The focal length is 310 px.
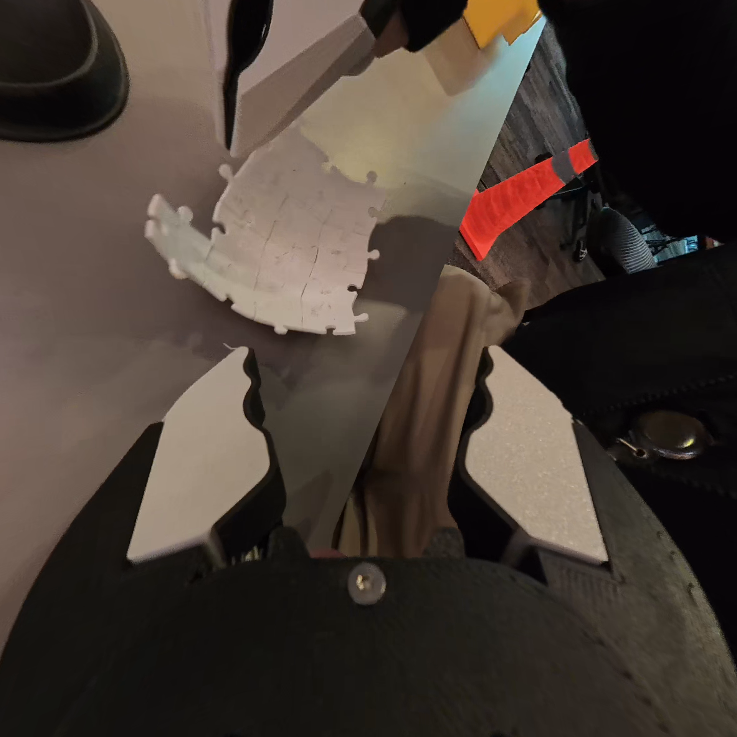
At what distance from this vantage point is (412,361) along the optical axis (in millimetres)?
274

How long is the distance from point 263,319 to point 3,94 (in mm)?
113

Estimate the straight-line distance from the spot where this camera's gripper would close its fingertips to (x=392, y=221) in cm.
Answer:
13.3

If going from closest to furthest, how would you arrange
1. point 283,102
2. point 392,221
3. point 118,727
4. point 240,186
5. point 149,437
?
1. point 118,727
2. point 149,437
3. point 283,102
4. point 240,186
5. point 392,221

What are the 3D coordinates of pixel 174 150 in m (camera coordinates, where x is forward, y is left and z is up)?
(0.148, 0.093, 0.105)

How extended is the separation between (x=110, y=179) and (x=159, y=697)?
0.17 m

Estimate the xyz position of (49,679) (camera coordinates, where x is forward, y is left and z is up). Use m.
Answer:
(0.043, 0.044, -0.043)

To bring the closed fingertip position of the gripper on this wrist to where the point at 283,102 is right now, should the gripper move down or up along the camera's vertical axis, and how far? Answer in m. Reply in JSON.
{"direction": "up", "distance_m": 0.079}

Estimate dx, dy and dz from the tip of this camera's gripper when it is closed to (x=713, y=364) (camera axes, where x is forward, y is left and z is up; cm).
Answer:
(2.4, -18.6, -0.8)

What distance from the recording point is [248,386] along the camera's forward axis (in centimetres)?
9.8

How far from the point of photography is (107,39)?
133 millimetres

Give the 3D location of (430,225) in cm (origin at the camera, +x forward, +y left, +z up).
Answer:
(25.7, -5.2, 11.8)

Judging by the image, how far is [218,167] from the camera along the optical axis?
0.16 m

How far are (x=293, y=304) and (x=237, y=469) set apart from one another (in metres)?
0.12

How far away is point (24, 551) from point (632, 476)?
0.871 feet

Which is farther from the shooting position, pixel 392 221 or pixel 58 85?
pixel 392 221

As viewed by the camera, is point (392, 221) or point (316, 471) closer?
point (316, 471)

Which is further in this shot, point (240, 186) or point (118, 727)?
point (240, 186)

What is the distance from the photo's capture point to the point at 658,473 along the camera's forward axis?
6.38 inches

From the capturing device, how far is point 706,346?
0.17 meters

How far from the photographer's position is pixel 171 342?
0.14 m

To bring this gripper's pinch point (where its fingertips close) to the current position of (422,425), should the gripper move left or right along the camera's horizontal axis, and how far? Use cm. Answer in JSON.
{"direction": "right", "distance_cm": 4.6}

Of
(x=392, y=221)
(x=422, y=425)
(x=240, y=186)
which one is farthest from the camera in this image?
(x=422, y=425)

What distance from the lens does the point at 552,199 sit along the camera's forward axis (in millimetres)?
2310

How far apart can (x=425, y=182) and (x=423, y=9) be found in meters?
0.17

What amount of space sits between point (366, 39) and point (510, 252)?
2018mm

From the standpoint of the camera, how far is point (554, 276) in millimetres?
2158
